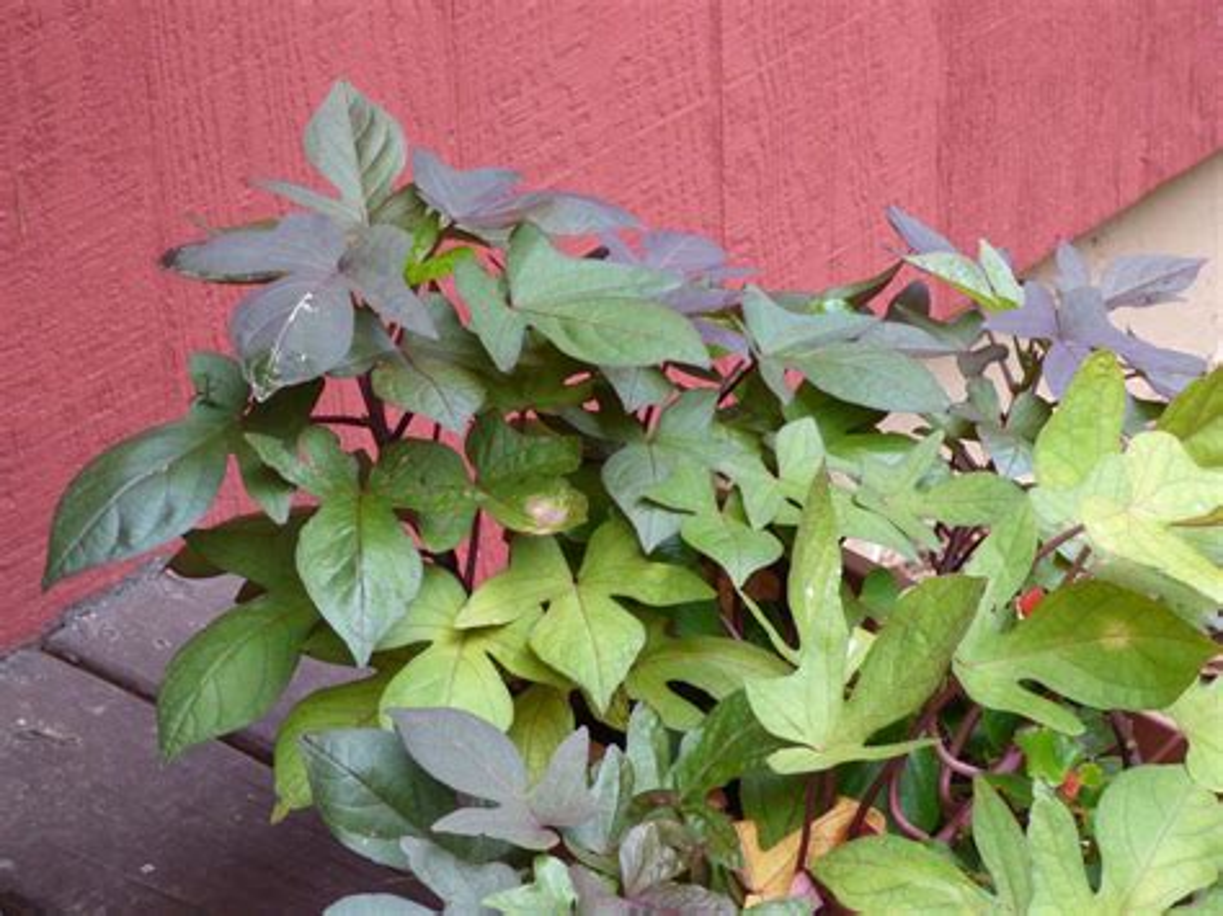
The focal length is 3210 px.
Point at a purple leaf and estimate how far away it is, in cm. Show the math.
Pixel: (507, 202)
Edges: (414, 179), (633, 225)
Size in the image = sqrt((633 - 414)^2 + (225 - 179)^2) = 224 px
Physical size: about 10.1 cm
Distance from the camera = focal length * physical size / size in the image = 3210 * 10.1 / 224 = 144.7 cm
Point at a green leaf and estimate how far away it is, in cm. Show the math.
Pixel: (811, 633)
Edges: (801, 741), (826, 476)
Size in the image = sqrt((826 - 801)^2 + (741 - 476)^2) = 266 px
Physical size: about 10.9 cm
Distance from the camera = focal length * physical size / size in the image = 3210 * 10.9 / 266 = 131.5 cm
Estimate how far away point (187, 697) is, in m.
1.402
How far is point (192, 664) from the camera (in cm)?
141.1
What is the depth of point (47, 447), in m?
2.056
